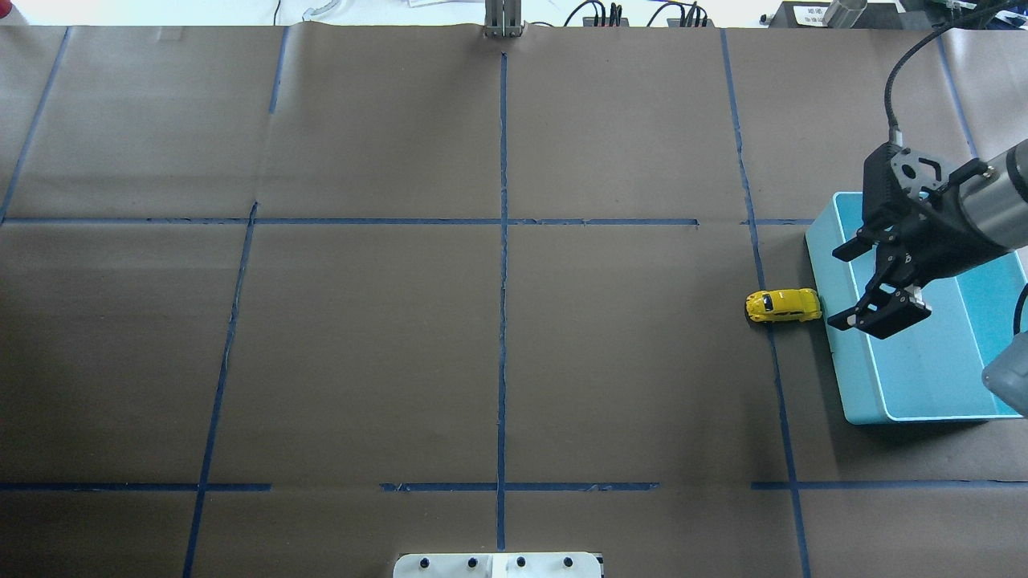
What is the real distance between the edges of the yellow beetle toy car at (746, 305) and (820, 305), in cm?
10.5
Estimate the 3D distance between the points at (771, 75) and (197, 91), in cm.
101.7
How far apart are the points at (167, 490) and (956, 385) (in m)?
1.110
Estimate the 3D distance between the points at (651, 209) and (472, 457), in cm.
47.7
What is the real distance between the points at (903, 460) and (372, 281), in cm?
79.8
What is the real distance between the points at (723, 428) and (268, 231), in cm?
74.7
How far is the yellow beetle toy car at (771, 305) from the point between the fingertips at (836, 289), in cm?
18.1
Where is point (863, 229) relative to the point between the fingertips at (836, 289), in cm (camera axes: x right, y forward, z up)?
1.8, -2.0, 6.6
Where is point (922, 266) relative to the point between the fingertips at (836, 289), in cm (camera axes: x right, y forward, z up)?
1.0, -12.0, 2.1
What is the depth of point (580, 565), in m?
0.710
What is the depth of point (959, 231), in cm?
46.8
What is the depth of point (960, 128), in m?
0.976
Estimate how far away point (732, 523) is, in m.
0.743
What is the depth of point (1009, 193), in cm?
43.4
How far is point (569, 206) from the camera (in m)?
0.906
